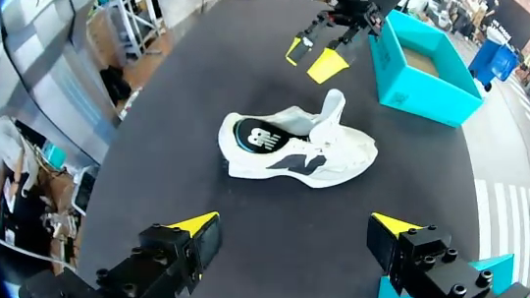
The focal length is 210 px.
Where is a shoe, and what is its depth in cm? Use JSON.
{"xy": [301, 147], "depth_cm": 30.3}
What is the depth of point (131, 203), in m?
0.306
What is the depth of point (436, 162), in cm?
44.1
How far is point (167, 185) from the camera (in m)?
0.340
